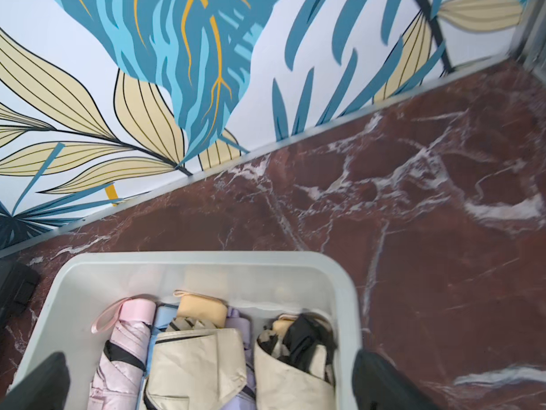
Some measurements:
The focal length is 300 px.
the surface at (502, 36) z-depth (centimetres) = 49.7
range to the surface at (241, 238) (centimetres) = 43.2
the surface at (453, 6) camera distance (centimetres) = 43.9
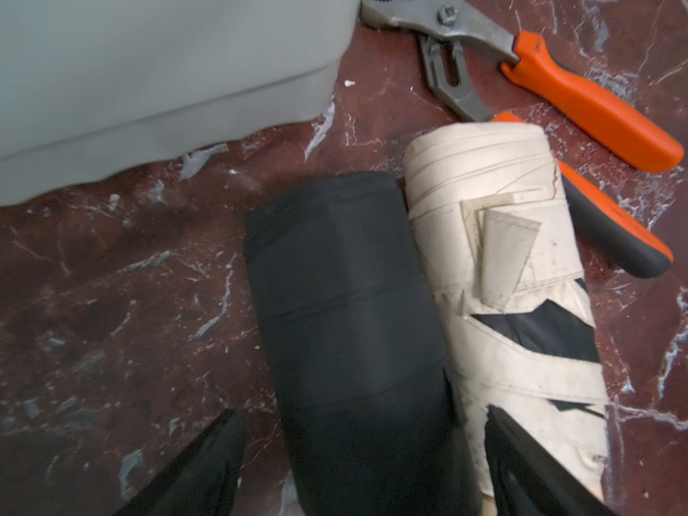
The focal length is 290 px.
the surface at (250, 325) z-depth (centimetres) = 13.2
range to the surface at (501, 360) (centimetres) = 10.1
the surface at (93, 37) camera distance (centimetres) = 6.9
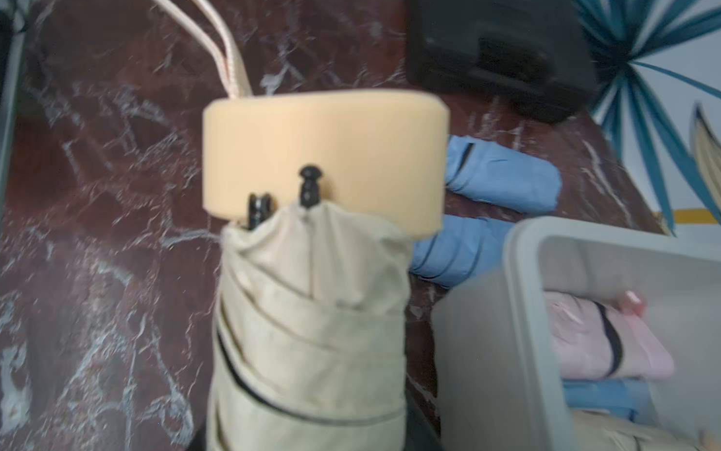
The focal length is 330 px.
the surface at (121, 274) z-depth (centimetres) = 25.1
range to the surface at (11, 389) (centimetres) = 20.5
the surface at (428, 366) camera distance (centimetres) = 31.0
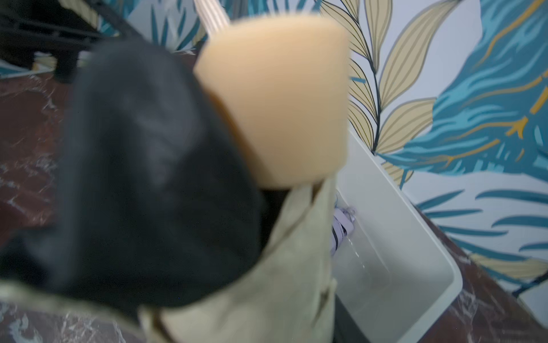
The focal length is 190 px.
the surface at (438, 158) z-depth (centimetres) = 46.8
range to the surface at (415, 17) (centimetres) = 40.1
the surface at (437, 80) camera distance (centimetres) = 41.6
